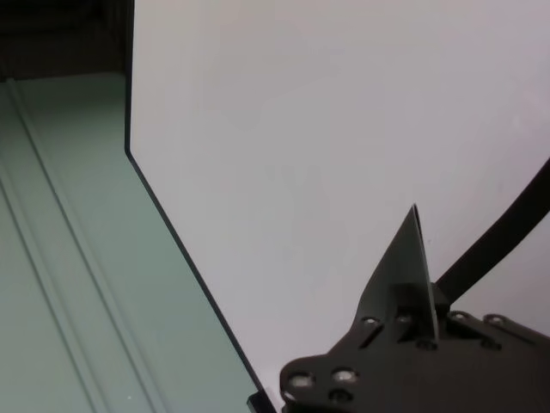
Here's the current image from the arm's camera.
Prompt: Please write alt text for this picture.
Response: A black robotic gripper in front of a blank, dark-edged pale panel beside a pale green surface.

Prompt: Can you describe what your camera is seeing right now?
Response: A large, plain pale surface with a thin dark border fills most of the view. To its left is a pale green surface with long raised or grooved lines, with a dark area above it. A black gripper with visible screws and a pointed finger reaches in from the lower right.

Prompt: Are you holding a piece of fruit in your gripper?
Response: No, there is no fruit in my gripper.

Prompt: the depth at the point located at column 301, row 155? Give it in cm. Just the number.
Response: 40.0

